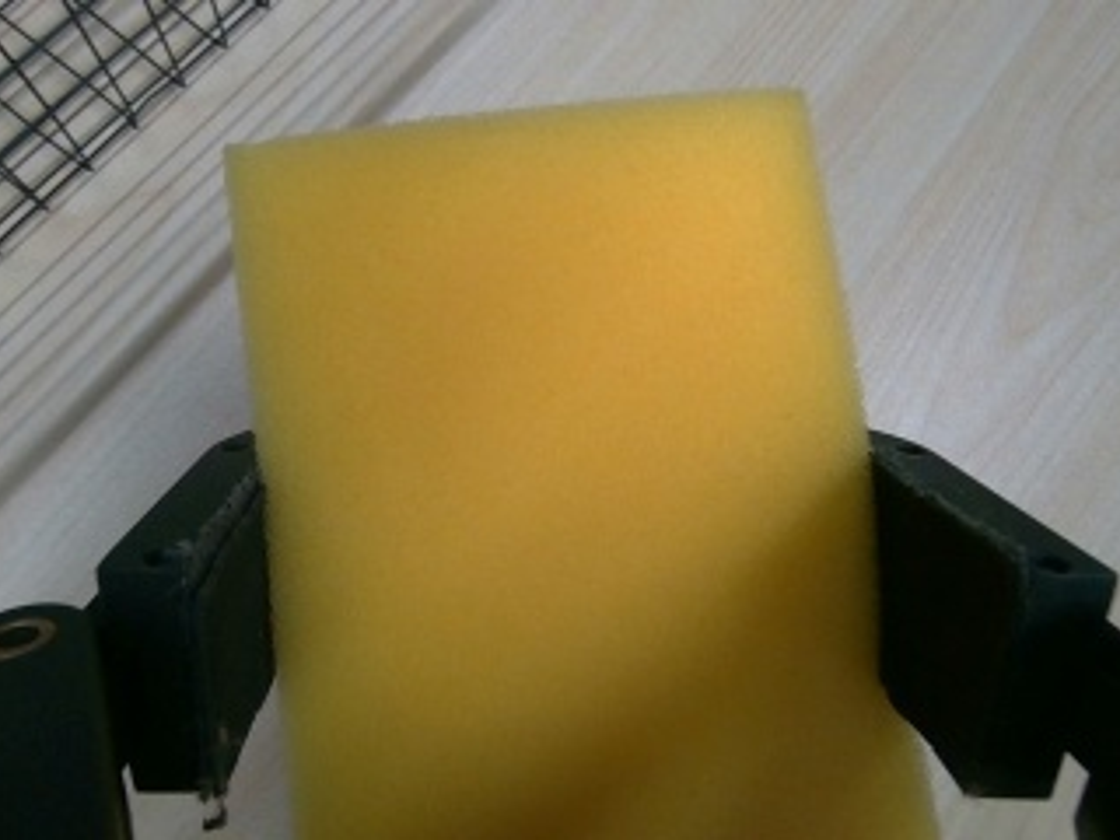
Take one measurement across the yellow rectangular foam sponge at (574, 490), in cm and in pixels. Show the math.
Actual span ≈ 6.3 cm
Endpoints: (271, 522), (866, 460)
Span in the image = √((866 − 271)² + (522 − 460)²) = 598 px
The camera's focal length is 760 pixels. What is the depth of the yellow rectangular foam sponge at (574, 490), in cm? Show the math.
Distance from the camera = focal length × actual span / span in the image = 760 × 6.3 / 598 = 8.0 cm
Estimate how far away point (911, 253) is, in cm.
17.9
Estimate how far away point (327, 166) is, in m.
0.075
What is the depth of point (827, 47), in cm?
18.6
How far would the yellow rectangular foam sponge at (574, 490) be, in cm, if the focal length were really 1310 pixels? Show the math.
Distance from the camera = focal length × actual span / span in the image = 1310 × 6.3 / 598 = 13.8 cm
